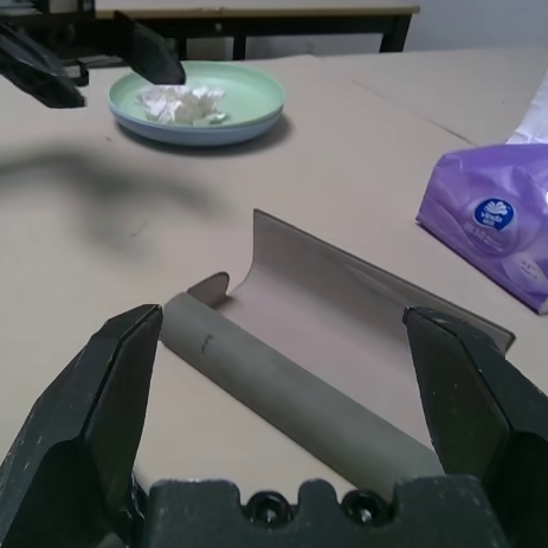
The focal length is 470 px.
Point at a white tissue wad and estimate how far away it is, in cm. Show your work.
Pixel: (167, 103)
Endpoints: (141, 105), (217, 105)
Span in pixels = 217 − 141 = 76 px
True span ≈ 7.6 cm
Depth = focal length × true span / span in pixels = 470 × 7.6 / 76 = 47.0 cm
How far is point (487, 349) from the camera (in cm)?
9.6
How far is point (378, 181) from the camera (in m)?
0.444
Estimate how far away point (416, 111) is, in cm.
61.5
